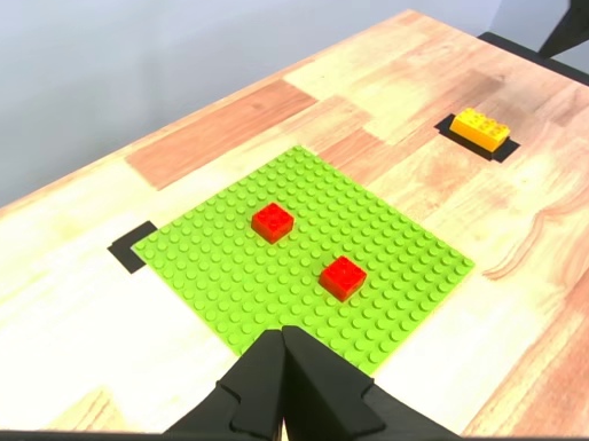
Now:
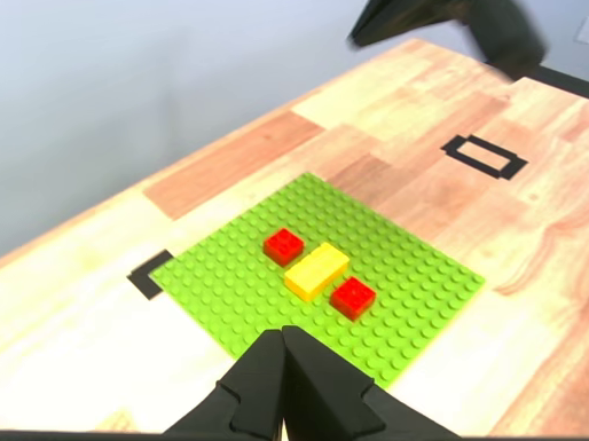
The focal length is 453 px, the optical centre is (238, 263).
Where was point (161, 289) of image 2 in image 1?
[143, 262]
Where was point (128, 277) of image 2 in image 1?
[109, 249]
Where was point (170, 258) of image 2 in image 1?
[153, 230]
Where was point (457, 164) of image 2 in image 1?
[450, 143]
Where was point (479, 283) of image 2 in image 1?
[468, 267]
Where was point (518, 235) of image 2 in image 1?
[508, 219]
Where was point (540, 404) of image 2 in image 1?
[523, 390]
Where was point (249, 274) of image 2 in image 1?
[236, 249]
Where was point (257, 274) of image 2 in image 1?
[244, 250]
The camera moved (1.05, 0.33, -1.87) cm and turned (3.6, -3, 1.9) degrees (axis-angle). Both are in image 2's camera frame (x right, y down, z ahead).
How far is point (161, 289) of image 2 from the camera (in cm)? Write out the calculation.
In image 1: (143, 262)
Lens distortion: small
With the camera's turn undone = (143, 262) rotated by (-3.6, 3, -1.9) degrees = (168, 293)
Disparity in x = 168 - 161 = 7 px, too small to triangulate
Estimated depth ≈ 48.1 cm
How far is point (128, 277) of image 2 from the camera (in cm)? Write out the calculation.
In image 1: (109, 249)
Lens distortion: small
With the camera's turn undone = (109, 249) rotated by (-3.6, 3, -1.9) degrees = (134, 281)
Disparity in x = 134 - 128 = 6 px, too small to triangulate
Estimated depth ≈ 49.3 cm
